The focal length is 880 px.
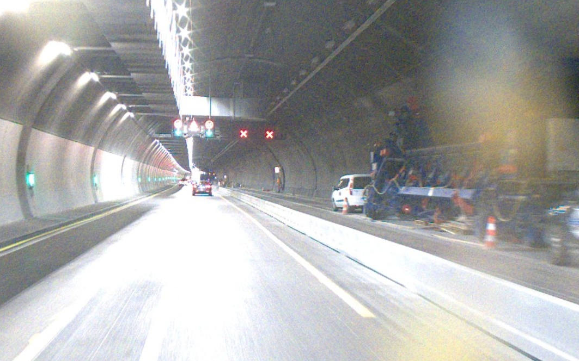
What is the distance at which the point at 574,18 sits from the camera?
2180 cm

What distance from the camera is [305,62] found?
4729 cm

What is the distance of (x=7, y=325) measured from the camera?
8919 millimetres

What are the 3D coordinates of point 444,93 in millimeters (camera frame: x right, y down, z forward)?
(5987, -3219, 34801)

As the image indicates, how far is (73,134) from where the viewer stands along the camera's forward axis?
39114 mm

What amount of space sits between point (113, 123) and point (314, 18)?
18.4m

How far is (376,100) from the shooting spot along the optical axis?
44.9 m

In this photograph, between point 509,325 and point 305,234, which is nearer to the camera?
point 509,325

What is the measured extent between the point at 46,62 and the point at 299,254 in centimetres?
1212

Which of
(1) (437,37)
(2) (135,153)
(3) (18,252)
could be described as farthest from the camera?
(2) (135,153)

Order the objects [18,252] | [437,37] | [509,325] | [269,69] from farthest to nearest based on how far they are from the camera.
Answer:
1. [269,69]
2. [437,37]
3. [18,252]
4. [509,325]

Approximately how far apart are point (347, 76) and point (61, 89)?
1800 centimetres

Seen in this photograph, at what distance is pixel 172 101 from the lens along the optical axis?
45.4m

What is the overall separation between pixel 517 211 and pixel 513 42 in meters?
5.81

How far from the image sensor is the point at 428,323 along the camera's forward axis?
9759 mm

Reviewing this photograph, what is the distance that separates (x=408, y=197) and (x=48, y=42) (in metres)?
17.3

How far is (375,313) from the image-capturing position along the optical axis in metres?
10.4

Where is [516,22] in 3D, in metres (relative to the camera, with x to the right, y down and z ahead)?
(6.14, -4.11, 24.49)

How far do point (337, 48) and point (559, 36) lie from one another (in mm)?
16863

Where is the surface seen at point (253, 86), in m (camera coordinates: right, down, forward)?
(-2.41, -5.86, 57.64)

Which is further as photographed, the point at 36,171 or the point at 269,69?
the point at 269,69

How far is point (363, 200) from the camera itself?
43455 mm
